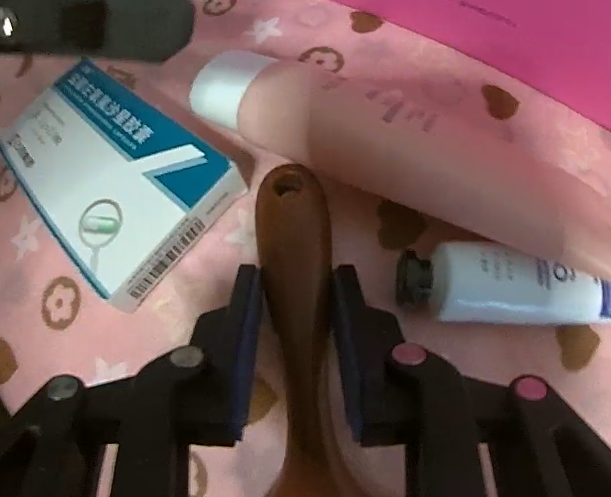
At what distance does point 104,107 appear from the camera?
0.498ft

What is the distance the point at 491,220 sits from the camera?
0.108 m

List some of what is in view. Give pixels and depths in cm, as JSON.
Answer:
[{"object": "medicine box", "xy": [117, 182], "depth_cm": 13.6}, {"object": "brown wooden scalp massager", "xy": [297, 215], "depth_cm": 12.0}, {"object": "small white tube", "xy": [525, 282], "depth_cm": 10.7}, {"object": "pink tube", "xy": [412, 142], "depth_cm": 11.3}]

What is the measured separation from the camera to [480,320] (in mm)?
111

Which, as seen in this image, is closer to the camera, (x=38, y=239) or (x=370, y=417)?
(x=370, y=417)

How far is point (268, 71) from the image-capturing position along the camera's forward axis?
0.428 ft

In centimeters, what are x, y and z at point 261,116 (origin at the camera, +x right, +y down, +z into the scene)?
(-1.4, -4.2, 12.6)

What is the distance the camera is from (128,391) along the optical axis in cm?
7.5

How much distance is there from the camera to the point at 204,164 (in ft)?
0.445

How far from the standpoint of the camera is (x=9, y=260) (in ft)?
0.490

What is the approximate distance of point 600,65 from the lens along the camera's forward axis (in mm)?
120

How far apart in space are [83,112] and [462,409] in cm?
17.4

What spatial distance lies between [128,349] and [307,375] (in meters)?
0.065

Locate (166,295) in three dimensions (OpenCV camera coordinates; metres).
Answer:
(-0.048, 0.017, 0.138)

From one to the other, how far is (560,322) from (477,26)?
12.5 centimetres

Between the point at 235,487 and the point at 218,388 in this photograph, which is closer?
the point at 218,388

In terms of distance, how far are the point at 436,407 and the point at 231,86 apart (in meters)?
0.115

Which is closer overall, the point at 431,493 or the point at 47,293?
the point at 431,493
